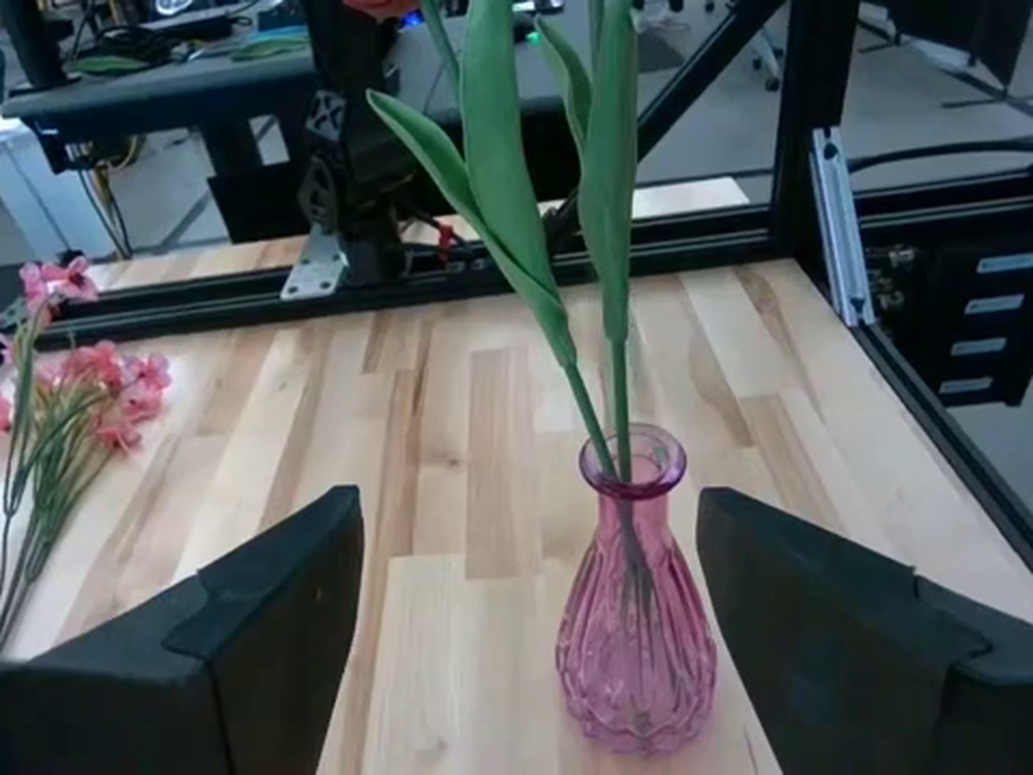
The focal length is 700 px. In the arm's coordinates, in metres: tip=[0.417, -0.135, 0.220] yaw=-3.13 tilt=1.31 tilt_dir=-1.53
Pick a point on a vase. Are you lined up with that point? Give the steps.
Vase: pixel (633, 599)
Where the gripper would land if lowered straight down: below the image
Gap right in the image ≈ 0.034 m
Gap up in the image ≈ 0.089 m
Image right, in the arm's axes = (cos(yaw), sin(yaw)) = (cos(-3.13), sin(-3.13)) = (-1.000, -0.012)
Image up, in the arm's axes = (-sin(yaw), cos(yaw)) = (0.012, -1.000)
Move = gap right × image right + gap up × image up = 0.034 × (-1.000, -0.012) + 0.089 × (0.012, -1.000) = (-0.033, -0.089) m
Goal = tip + move = (0.417, -0.135) + (-0.033, -0.089) = (0.384, -0.224) m
Length of the move = √((-0.033)² + (-0.089)²) = 0.095 m
Lined up (within 0.02 m)? 0.095 ≥ 0.02, so no
